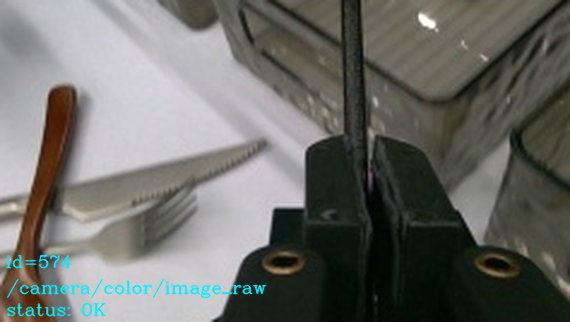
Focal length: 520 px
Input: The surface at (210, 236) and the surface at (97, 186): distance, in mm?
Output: 68 mm
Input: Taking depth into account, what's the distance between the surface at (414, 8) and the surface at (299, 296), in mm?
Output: Around 271 mm.
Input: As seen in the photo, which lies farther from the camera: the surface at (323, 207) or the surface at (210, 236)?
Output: That would be the surface at (210, 236).
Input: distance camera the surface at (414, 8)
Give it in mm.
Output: Close to 301 mm.
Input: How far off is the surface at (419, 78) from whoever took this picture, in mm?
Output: About 272 mm.
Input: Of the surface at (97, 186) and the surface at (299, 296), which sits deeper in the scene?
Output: It would be the surface at (97, 186).
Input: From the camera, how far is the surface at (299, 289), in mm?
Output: Looks like 64 mm.
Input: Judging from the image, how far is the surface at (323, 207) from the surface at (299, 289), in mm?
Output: The distance is about 16 mm.
